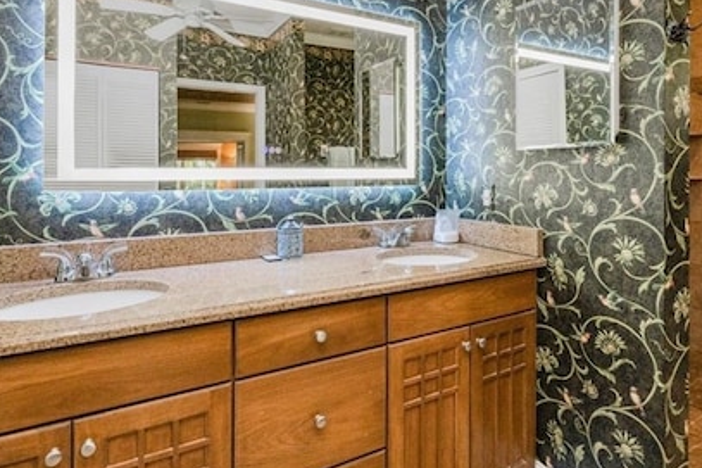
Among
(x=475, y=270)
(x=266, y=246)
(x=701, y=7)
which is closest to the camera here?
(x=475, y=270)

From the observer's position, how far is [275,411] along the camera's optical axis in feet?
4.29

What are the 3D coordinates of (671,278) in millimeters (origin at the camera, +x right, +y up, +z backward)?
(1025, -139, -1370)

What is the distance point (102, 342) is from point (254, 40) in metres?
1.26

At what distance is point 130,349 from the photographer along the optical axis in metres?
1.13

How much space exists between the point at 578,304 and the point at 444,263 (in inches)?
20.4

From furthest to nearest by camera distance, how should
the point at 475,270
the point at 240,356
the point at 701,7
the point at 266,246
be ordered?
the point at 701,7 → the point at 266,246 → the point at 475,270 → the point at 240,356

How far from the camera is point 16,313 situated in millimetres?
1387

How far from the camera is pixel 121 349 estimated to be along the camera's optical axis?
44.2 inches

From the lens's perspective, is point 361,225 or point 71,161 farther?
point 361,225

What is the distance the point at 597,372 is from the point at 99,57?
208cm

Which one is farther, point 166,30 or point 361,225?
point 361,225

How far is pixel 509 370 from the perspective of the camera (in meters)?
1.73

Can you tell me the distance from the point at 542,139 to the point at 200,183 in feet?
4.46

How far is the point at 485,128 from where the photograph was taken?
200cm

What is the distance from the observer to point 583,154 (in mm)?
1565

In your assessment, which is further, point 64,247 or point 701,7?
point 701,7

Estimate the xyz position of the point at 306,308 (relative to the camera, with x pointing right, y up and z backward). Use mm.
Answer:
(-119, -200, -1314)

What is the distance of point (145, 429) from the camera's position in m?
1.17

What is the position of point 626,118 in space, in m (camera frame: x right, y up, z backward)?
(0.94, 0.39, -1.41)

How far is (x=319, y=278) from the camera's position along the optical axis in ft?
4.86

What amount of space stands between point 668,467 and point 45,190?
220 cm

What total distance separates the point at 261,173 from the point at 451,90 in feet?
3.48
